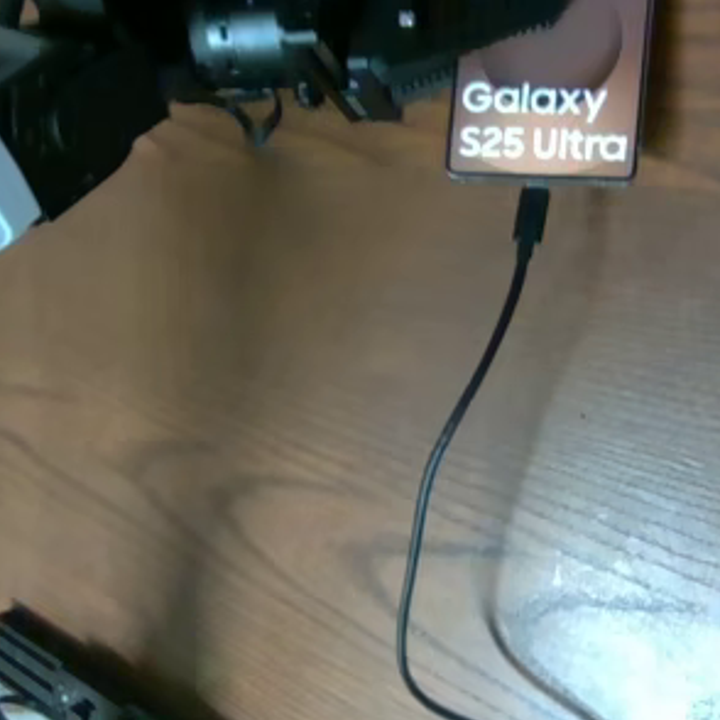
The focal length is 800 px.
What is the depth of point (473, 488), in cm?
40.9
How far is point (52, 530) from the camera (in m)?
0.64
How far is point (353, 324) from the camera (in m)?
0.44
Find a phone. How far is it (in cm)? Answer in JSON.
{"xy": [544, 96], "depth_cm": 31.5}
